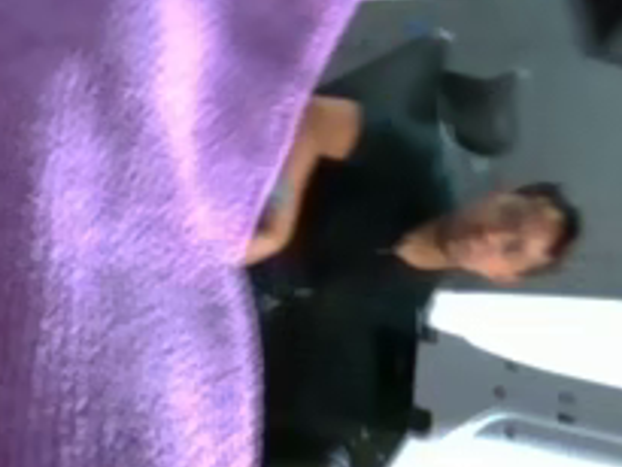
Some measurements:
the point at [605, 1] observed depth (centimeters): 24
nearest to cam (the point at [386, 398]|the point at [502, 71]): point at [386, 398]
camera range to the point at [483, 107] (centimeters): 218
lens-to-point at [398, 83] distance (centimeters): 212
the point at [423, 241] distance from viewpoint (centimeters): 186
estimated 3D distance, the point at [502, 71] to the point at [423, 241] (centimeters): 50
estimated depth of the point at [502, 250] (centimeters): 179
